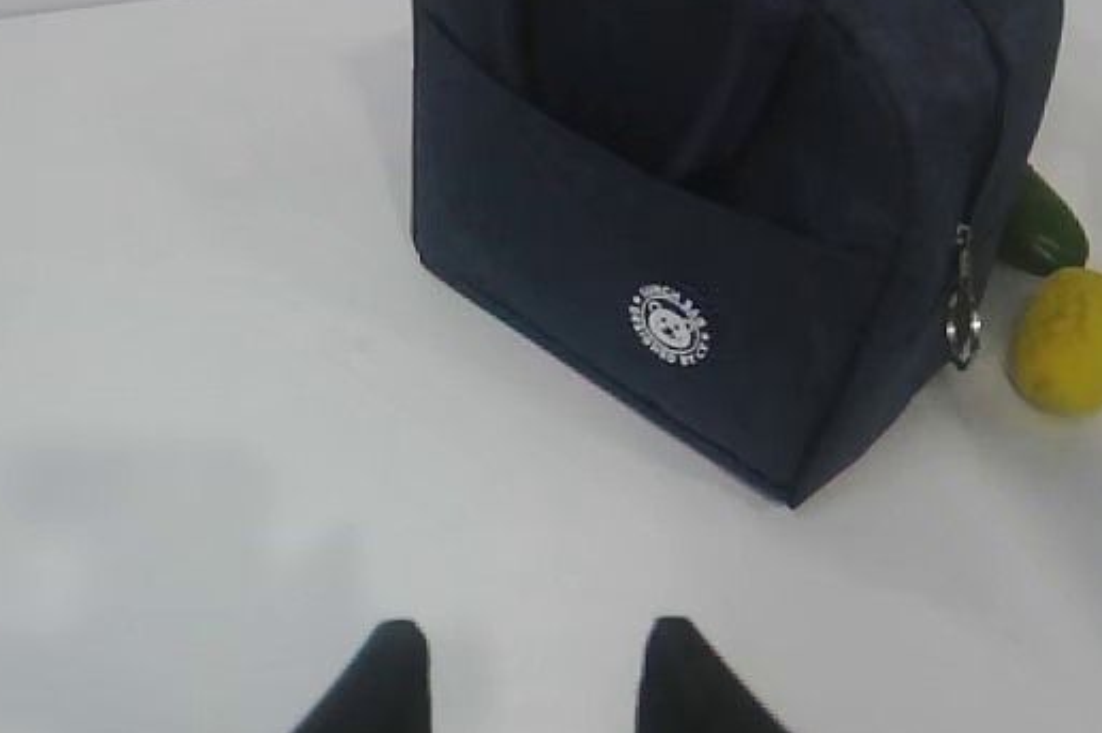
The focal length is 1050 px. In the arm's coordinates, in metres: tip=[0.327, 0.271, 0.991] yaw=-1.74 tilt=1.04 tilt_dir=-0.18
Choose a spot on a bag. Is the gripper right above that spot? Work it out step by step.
Bag: at (749, 175)
Where the gripper would land: below the image
Gap right in the image ≈ 0.070 m
Gap up in the image ≈ 0.210 m
Image right, in the arm's axes = (cos(yaw), sin(yaw)) = (cos(-1.74), sin(-1.74)) = (-0.168, -0.986)
Image up, in the arm's axes = (-sin(yaw), cos(yaw)) = (0.986, -0.168)
Move = gap right × image right + gap up × image up = 0.070 × (-0.168, -0.986) + 0.210 × (0.986, -0.168) = (0.195, -0.104) m
Goal = tip + move = (0.327, 0.271) + (0.195, -0.104) = (0.522, 0.167) m
Length of the move = √(0.195² + (-0.104)²) = 0.221 m
Lined up (within 0.02 m)? 0.221 ≥ 0.02, so no
